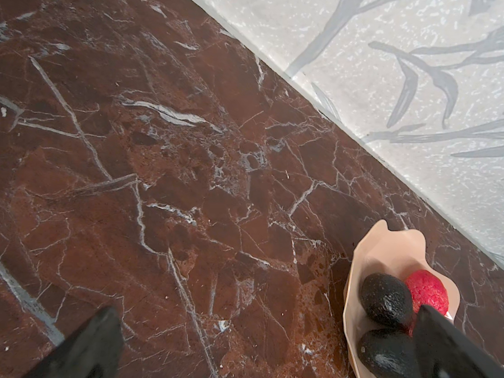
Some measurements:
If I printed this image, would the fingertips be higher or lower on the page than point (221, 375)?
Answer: higher
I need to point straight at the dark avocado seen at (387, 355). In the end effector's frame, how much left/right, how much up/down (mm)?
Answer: right 144 mm / down 280 mm
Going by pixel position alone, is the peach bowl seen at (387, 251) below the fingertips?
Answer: no
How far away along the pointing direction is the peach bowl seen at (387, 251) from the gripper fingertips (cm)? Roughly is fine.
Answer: 28 cm
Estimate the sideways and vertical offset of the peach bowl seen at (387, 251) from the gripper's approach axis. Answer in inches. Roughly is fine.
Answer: right 7 in / down 10 in
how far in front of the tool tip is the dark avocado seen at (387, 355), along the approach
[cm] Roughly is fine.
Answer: 16 cm
